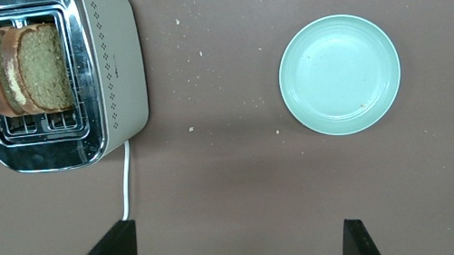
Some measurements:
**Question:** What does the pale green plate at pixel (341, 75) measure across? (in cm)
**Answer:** Around 19.9 cm, I'd say.

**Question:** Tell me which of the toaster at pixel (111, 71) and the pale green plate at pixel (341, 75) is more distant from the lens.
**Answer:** The pale green plate is more distant.

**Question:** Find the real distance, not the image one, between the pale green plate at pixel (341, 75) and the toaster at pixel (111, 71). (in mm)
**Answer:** My estimate is 356 mm.

